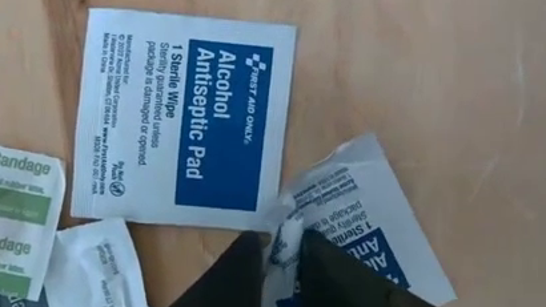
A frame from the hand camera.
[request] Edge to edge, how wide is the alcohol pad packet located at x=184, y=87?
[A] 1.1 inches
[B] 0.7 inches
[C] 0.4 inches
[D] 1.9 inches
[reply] [D]
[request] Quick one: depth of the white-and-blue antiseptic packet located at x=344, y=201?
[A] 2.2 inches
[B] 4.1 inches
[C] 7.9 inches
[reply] [B]
